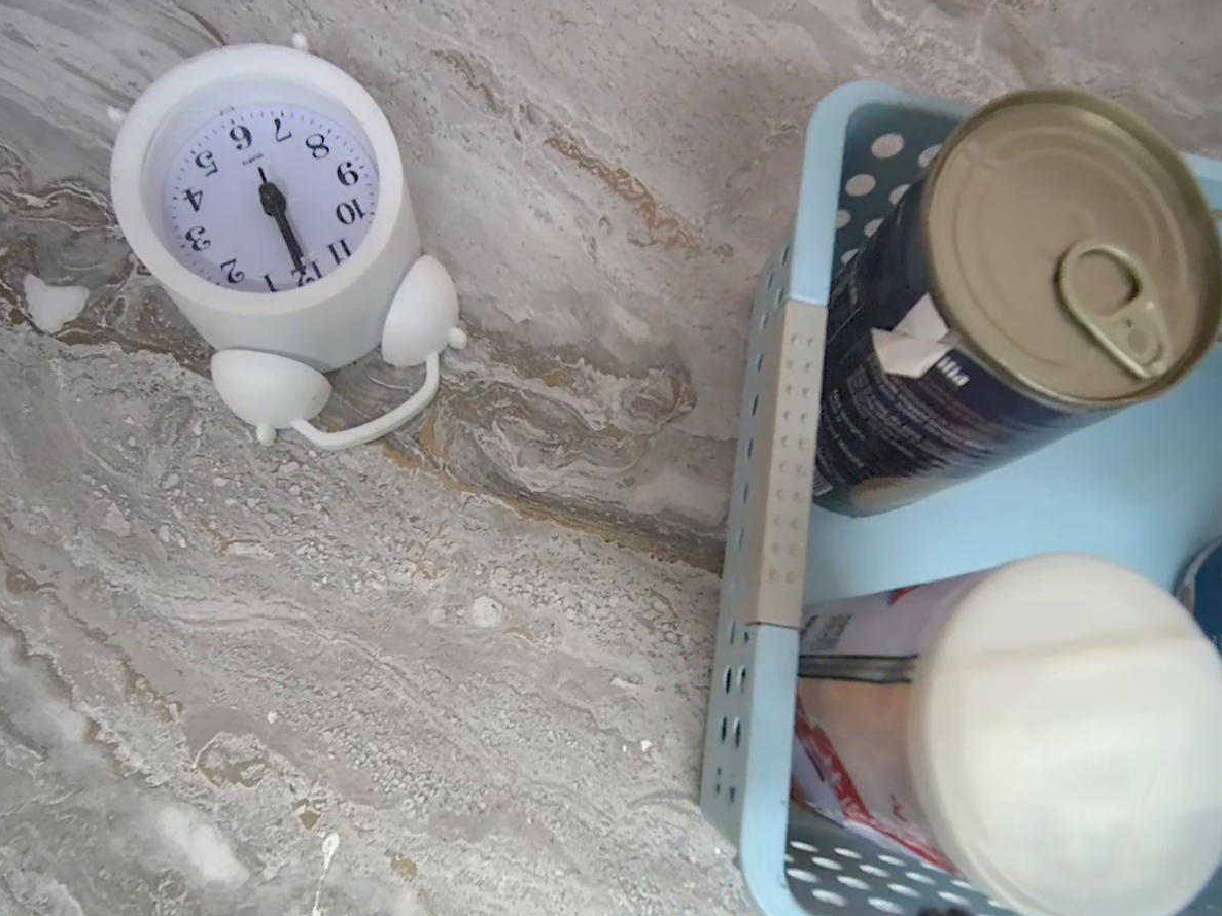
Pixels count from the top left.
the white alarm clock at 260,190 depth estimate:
216mm
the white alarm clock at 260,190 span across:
76mm
